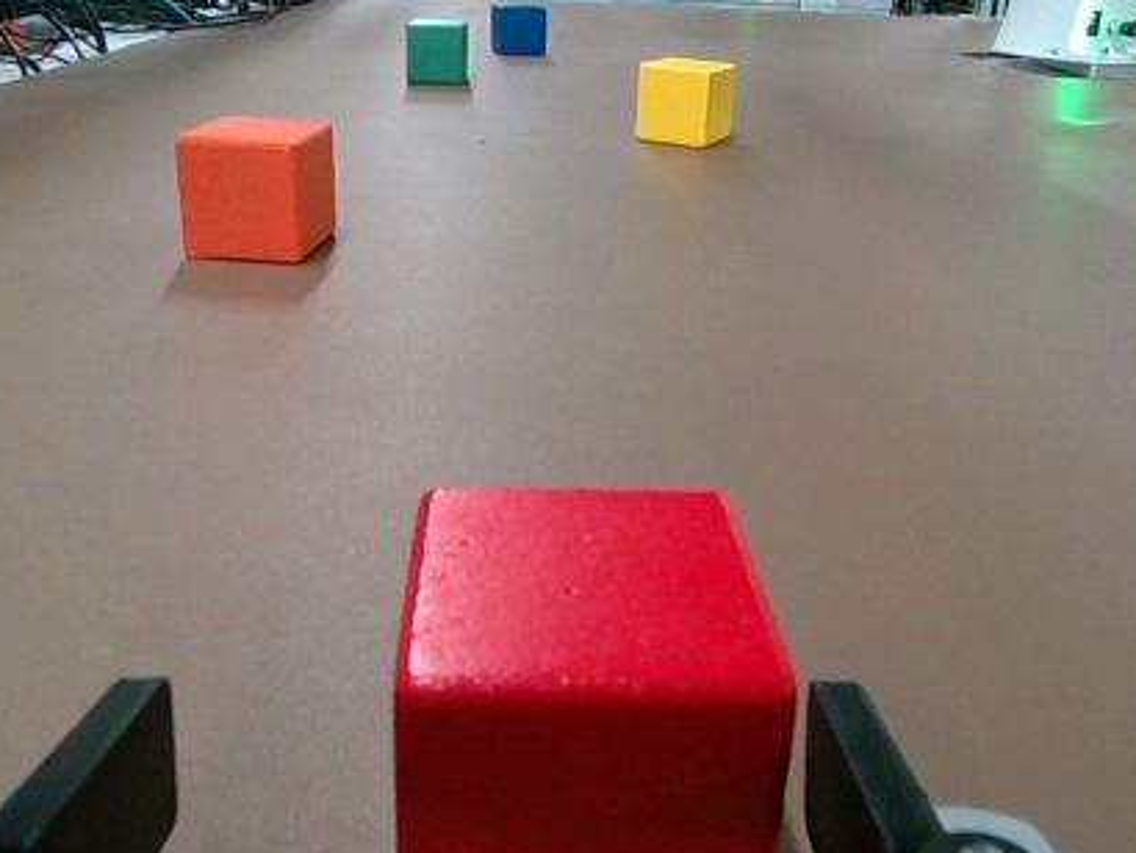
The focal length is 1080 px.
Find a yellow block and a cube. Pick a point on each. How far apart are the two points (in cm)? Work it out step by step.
Yellow block: pixel (682, 95), depth ≈ 67.9 cm
Cube: pixel (253, 175), depth ≈ 41.7 cm
Gap across the image ≈ 21.3 cm
Depth gap = 67.9 − 41.7 = 26.2 cm
Distance = √(gap across the image² + depth gap²) = √(21.3² + 26.2²) = 33.8 cm
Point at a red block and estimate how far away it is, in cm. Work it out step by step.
Position in the image: (591, 696)
Edge pixels: (394, 721), (791, 721)
Span in the image = 791 − 394 = 397 px
Actual span ≈ 4.7 cm
Depth = focal length × actual span / span in the image = 1080 × 4.7 / 397 = 12.8 cm
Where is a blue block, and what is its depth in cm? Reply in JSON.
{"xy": [516, 26], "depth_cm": 111.7}
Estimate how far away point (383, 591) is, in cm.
22.3
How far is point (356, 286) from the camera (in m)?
0.408
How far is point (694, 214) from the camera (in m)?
0.527
